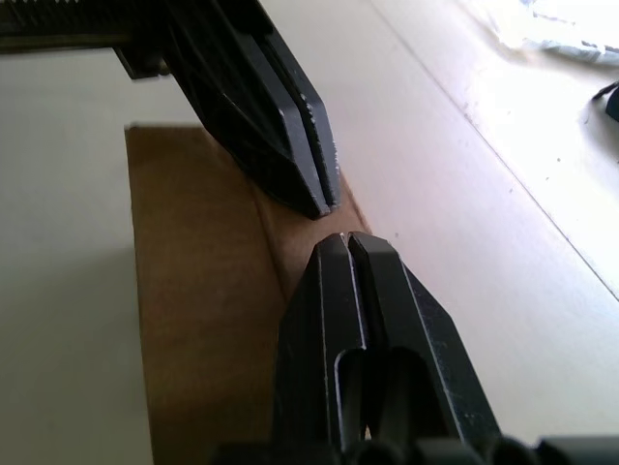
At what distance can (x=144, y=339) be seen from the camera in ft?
0.298

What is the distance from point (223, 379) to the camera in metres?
0.086

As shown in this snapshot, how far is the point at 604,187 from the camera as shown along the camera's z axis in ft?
0.881

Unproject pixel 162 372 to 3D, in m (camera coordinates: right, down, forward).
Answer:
(-0.034, 0.033, 0.086)

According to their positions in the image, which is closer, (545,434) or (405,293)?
(405,293)

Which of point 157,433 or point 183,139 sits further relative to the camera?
point 183,139

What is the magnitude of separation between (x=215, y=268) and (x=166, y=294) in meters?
0.014

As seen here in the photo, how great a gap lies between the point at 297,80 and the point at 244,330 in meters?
0.069

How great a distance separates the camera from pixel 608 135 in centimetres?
31.3

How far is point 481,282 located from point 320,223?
0.395 ft

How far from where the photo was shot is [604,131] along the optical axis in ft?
1.035

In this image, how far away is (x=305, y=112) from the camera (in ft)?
0.342

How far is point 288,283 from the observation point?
100 mm

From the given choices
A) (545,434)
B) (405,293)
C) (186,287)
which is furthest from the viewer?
(545,434)

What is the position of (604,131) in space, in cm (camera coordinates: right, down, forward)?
(25.0, -8.3, 31.5)

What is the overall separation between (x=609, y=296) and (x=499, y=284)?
7.0 cm

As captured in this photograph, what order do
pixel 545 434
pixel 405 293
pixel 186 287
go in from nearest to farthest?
1. pixel 405 293
2. pixel 186 287
3. pixel 545 434

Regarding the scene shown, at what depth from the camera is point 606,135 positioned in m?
0.312

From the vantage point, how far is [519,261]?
0.677 ft

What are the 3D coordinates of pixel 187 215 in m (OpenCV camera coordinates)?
(-0.035, -0.004, 0.108)

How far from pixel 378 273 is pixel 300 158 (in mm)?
41

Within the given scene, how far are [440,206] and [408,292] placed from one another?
160 mm
